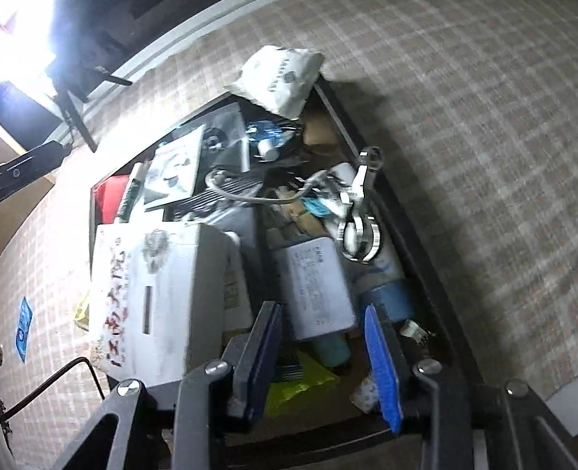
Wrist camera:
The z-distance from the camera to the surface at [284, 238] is 22.2 cm.
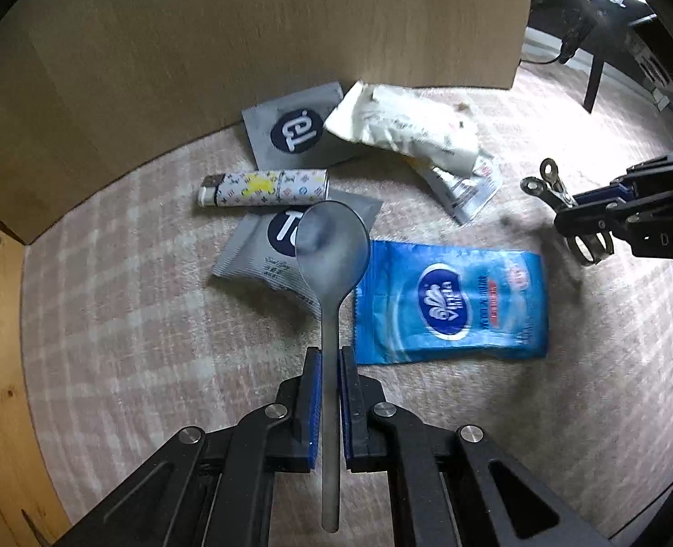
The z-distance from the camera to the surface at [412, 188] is 16.4 cm.
